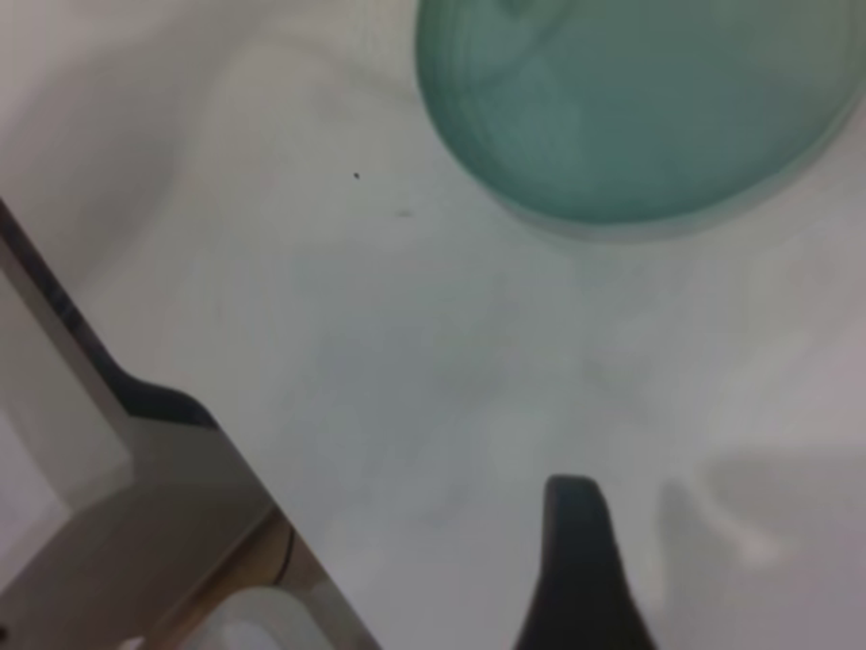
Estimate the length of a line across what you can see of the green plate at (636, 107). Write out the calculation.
Actual span ≈ 17.1 cm
Opposite edges: (429, 116), (846, 116)
Apparent span = 846 − 429 = 417 px
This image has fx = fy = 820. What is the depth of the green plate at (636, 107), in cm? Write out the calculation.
Depth = focal length × actual span ÷ apparent span = 820 × 17.1 ÷ 417 = 33.6 cm
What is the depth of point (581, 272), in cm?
35.6
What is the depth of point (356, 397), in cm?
38.0
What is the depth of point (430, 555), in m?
0.353
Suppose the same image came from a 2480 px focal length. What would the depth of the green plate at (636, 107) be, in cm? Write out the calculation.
Depth = focal length × actual span ÷ apparent span = 2480 × 17.1 ÷ 417 = 101.7 cm
